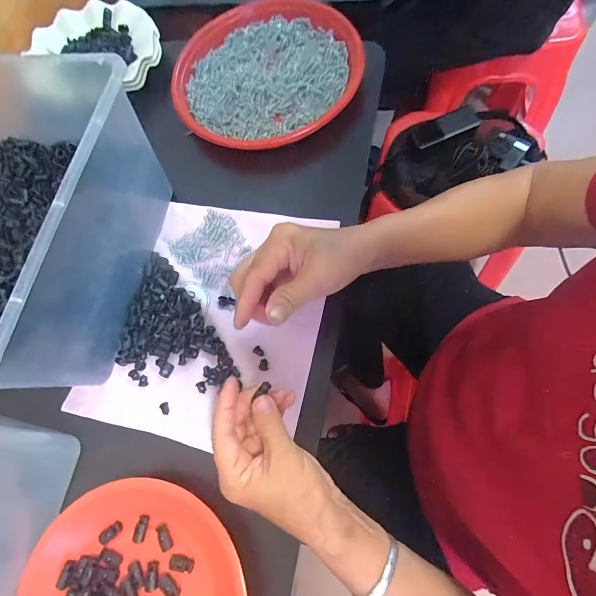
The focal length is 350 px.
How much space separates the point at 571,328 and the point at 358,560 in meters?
0.246

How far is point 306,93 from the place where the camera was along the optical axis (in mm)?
443

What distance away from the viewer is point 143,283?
38.4 cm

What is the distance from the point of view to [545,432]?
0.834 ft

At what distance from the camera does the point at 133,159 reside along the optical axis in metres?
0.372

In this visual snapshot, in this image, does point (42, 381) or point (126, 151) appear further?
point (126, 151)

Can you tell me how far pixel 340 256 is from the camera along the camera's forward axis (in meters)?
0.275

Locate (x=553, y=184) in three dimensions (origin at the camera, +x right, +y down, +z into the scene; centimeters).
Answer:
(23.5, -10.3, 32.8)

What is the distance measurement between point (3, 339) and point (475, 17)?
0.940m

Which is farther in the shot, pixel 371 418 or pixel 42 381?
pixel 371 418

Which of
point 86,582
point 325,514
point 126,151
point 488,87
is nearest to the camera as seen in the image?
point 325,514

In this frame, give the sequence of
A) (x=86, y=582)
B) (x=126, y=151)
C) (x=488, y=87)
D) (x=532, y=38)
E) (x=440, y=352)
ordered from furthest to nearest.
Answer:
(x=488, y=87), (x=532, y=38), (x=440, y=352), (x=126, y=151), (x=86, y=582)

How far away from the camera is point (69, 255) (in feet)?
1.221

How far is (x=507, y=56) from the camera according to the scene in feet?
2.692

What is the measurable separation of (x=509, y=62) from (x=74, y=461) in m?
1.111

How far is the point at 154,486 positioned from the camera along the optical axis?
0.960ft

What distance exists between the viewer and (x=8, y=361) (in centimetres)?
32.0

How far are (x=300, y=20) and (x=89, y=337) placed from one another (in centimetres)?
48.5

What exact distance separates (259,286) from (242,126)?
27.2 cm

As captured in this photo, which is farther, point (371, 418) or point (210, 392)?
point (371, 418)

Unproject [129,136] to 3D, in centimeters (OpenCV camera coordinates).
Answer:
(-17.0, -16.0, 35.4)

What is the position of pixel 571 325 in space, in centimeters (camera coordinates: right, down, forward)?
(21.9, 2.3, 28.0)

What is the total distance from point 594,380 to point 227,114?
1.522 ft
